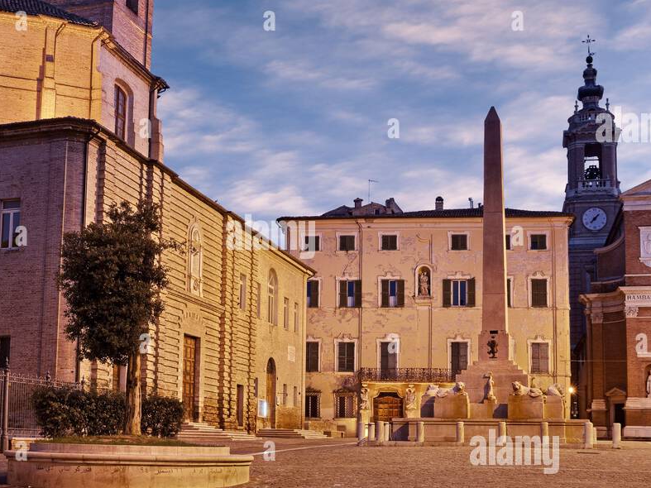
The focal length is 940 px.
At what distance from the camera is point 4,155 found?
93.6ft

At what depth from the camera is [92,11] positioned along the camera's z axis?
37694mm

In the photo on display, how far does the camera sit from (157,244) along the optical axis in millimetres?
15916

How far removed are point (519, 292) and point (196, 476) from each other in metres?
45.8

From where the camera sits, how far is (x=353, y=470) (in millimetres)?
17290

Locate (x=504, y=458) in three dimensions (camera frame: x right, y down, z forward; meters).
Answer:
(4.02, 4.84, 21.39)

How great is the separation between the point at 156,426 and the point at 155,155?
17.0 meters

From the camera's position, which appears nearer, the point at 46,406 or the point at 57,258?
the point at 46,406

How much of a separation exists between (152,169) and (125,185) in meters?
2.39

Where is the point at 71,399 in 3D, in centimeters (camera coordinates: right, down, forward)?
(-594, 363, 2169)

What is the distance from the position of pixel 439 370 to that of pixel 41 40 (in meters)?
32.0

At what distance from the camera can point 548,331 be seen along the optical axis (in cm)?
5603

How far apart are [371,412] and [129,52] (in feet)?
89.1

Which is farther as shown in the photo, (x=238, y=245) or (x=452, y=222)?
(x=452, y=222)

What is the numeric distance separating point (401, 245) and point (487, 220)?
25444 mm

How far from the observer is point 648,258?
55.8 m

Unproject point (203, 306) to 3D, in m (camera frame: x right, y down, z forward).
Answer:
(-4.91, 2.50, 37.56)

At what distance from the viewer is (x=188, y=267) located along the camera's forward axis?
3652cm

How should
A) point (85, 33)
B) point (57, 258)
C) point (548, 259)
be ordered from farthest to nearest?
point (548, 259)
point (85, 33)
point (57, 258)

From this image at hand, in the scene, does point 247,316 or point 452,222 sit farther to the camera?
point 452,222

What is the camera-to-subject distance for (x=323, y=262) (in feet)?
193

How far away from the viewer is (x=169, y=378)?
33.2m

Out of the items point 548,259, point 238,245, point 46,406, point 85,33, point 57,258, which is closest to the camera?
point 46,406
